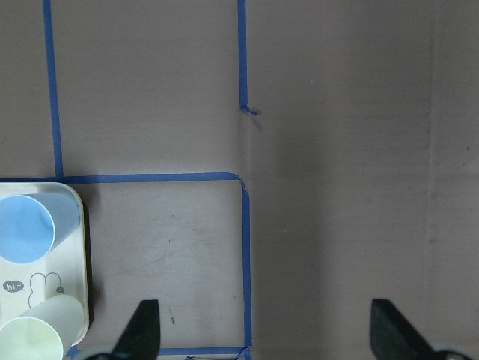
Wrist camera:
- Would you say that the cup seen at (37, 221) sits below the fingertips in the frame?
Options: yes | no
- no
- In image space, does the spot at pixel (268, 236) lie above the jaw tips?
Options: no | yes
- yes
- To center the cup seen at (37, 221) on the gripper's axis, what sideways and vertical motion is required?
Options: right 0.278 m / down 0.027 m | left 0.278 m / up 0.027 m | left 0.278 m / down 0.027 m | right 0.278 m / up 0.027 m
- left 0.278 m / down 0.027 m
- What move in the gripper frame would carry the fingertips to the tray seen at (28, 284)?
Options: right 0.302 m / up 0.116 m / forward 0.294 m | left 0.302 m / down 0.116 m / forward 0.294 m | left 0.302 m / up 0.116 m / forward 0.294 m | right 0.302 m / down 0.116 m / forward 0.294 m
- left 0.302 m / down 0.116 m / forward 0.294 m
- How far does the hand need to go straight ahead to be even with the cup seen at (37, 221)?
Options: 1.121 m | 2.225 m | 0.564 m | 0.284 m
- 0.284 m
